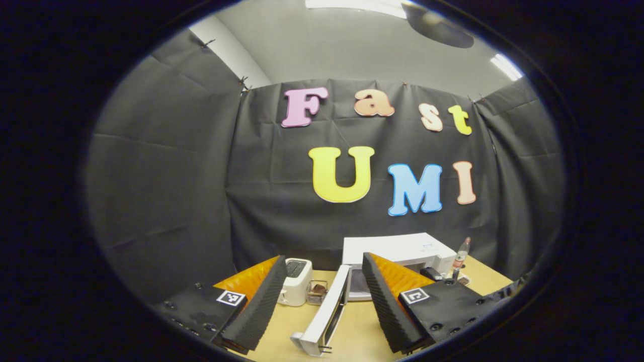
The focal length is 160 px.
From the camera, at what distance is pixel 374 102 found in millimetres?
902

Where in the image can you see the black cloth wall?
(165,200)

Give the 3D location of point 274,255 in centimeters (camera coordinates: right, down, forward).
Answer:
(-27.2, 46.2, 80.6)

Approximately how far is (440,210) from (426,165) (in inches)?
12.85

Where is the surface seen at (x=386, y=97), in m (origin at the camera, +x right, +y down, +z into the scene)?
(0.444, -0.677, 0.895)

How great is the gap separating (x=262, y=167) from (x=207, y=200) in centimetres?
37.5

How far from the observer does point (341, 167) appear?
863 millimetres

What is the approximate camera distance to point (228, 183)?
84.0cm

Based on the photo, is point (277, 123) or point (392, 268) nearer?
point (392, 268)

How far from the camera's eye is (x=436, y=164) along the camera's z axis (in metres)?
0.82

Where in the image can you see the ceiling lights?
(507, 67)

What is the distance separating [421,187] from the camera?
81.5 cm

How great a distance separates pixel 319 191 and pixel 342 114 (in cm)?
55.5

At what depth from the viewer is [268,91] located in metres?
0.95

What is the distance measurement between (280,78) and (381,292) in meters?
2.97

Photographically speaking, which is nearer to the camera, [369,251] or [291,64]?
[369,251]

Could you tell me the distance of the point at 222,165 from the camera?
2.579 feet

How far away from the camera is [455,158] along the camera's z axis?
31.57 inches

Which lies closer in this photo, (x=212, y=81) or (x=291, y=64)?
(x=212, y=81)
